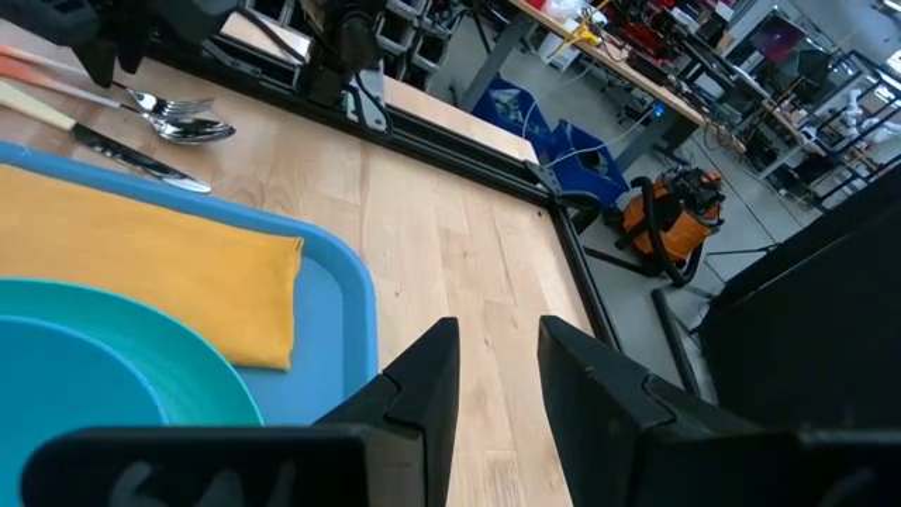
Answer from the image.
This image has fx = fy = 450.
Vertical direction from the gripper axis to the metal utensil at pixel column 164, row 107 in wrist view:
up
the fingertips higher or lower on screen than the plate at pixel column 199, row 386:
higher
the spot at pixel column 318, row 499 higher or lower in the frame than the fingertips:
lower
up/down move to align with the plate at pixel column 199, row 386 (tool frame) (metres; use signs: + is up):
-0.114
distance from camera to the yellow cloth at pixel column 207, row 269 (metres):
0.336
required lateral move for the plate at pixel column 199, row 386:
left
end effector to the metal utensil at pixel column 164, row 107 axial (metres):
0.337
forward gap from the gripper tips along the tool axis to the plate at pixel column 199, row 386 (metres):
0.131
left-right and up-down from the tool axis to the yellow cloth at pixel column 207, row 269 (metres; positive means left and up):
+0.194, -0.072
